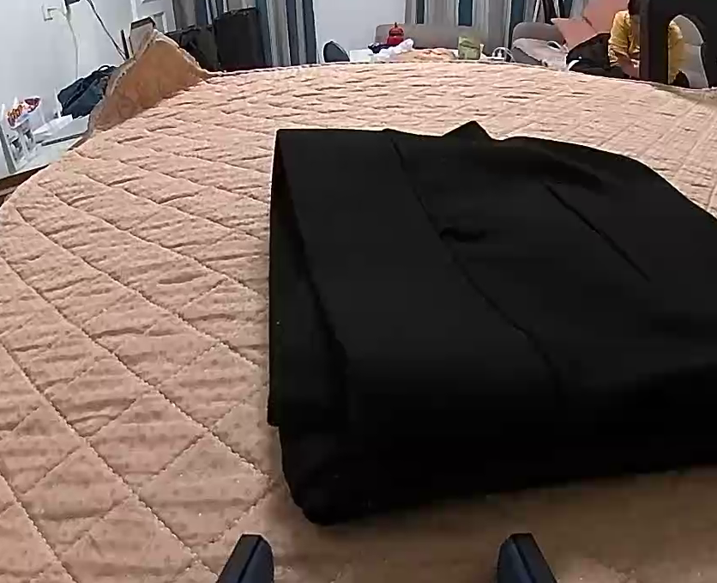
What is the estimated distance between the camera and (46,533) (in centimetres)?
12.1

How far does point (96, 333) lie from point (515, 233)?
16.6 cm

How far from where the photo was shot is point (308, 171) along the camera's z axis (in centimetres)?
21.6

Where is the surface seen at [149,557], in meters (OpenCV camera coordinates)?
(-0.055, 0.066, 0.116)

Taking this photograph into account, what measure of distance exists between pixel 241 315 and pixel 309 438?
8.3 centimetres

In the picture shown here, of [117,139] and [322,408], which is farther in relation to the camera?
[117,139]

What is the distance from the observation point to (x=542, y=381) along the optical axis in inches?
4.77

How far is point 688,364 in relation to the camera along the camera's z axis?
0.409ft

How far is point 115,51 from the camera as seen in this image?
8.511 ft

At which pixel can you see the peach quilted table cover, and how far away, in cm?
[89,418], 15.7 cm

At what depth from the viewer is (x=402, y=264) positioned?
170 mm

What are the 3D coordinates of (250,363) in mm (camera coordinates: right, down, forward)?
(-37, 24, 174)

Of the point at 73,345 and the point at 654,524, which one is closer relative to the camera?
the point at 654,524

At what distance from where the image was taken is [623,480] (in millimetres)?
129

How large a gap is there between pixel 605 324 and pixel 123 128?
46.1 centimetres

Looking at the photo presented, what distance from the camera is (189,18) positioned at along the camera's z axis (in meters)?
3.703

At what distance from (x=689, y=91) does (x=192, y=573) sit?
0.817m

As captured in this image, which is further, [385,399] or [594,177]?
[594,177]
